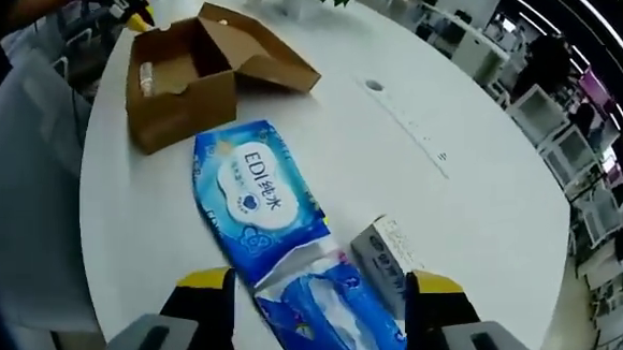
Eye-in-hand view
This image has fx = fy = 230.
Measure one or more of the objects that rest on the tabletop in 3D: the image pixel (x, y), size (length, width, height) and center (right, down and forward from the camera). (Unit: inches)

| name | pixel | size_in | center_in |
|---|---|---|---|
| blue wet wipes pack | [248, 185] | [6.8, 4.6, 1.7] | [-2.6, 0.9, 9.7] |

